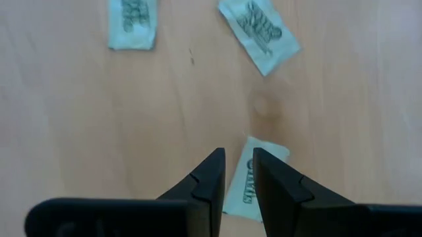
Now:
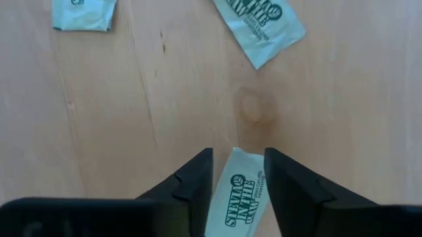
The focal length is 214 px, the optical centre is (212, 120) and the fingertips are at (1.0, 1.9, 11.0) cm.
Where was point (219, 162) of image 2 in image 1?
[237, 150]
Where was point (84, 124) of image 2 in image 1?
[127, 123]
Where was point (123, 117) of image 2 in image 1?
[159, 117]
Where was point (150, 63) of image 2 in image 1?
[182, 73]
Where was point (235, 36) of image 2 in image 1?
[247, 51]
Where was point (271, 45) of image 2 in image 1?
[275, 58]
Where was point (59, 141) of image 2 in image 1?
[107, 137]
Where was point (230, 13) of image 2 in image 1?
[243, 34]
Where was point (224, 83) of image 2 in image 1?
[239, 87]
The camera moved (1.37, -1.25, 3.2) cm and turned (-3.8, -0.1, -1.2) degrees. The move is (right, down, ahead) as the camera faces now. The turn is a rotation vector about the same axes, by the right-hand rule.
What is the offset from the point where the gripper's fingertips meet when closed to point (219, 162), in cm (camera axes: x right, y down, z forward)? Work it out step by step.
Same point in image 1: (237, 150)
Lens distortion: small
With the camera's turn undone = (237, 150) rotated by (3.8, 0.1, 1.2) degrees = (237, 136)
Disparity in y = 136 - 162 = -26 px
Pixels from centre = 136 - 120 = 16 px
Depth = (focal length · move down - pixels from centre · move ahead) / disparity = (214 · (-1.25) - 16 · 3.2) / (-26) = (-267.5 - 51.2) / (-26) = -318.7 / (-26) = 12.3 cm
Right of the camera = (x - centre x) · depth / focal length = (219 - 212) · 12.3 / 214 = 0.4 cm
Down from the camera = (y - centre y) · depth / focal length = (162 - 120) · 12.3 / 214 = 2.4 cm
From the fingertips = (right, down, depth) - fingertips = (0.4, 2.4, 12.3) - (1.0, 1.9, 11.0) = (-0.6, 0.5, 1.3) cm
Is that point where the fingertips would close? maybe
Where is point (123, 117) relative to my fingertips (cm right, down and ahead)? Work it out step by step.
Same point in image 1: (159, 117)
Lens distortion: small
With the camera's turn undone = (159, 117) rotated by (3.8, 0.1, 1.2) degrees = (159, 102)
Disparity in x = 159 - 123 = 36 px
Pixels from centre = 159 - 212 = -53 px
Depth = (focal length · move right - pixels from centre · move ahead) / disparity = (214 · 1.37 - (-53) · 3.2) / 36 = (293.18 - (-169.6)) / 36 = 462.78 / 36 = 12.9 cm
Right of the camera = (x - centre x) · depth / focal length = (123 - 212) · 12.9 / 214 = -5.4 cm
Down from the camera = (y - centre y) · depth / focal length = (117 - 120) · 12.9 / 214 = -0.2 cm
From the fingertips = (right, down, depth) - fingertips = (-5.4, -0.2, 12.9) - (1.0, 1.9, 11.0) = (-6.4, -2.1, 1.9) cm
Is that point where the fingertips would close? no
